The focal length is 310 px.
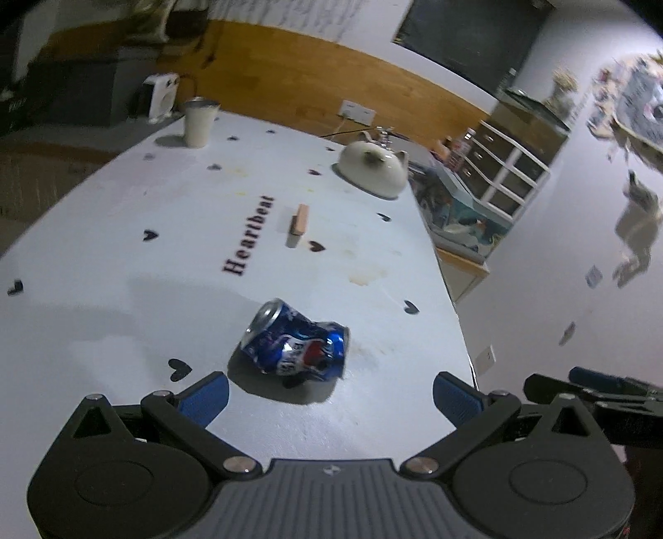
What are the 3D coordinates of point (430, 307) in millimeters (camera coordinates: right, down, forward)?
(156, 9, 468)

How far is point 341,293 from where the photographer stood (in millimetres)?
420

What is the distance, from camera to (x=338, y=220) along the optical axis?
1.810 ft

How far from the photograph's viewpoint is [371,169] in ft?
2.139

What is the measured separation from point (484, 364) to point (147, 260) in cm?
115.5

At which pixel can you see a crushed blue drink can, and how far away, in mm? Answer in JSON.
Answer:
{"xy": [296, 345], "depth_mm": 276}

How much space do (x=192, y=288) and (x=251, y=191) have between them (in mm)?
260

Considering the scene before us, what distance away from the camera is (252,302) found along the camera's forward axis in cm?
35.5

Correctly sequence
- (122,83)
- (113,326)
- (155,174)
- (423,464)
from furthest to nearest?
(122,83)
(155,174)
(113,326)
(423,464)

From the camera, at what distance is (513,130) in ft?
2.846

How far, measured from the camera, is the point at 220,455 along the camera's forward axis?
0.063m

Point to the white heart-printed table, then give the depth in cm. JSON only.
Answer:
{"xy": [124, 290], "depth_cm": 29.6}

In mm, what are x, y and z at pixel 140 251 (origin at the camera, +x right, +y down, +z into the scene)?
(-247, -66, 342)

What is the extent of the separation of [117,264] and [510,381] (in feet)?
3.690

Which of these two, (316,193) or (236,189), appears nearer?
(236,189)

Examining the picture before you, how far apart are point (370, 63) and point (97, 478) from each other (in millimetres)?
1585

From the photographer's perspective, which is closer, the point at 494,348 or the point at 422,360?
the point at 422,360

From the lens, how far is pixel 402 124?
131.7 cm

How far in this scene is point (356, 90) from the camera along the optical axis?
121.4 centimetres
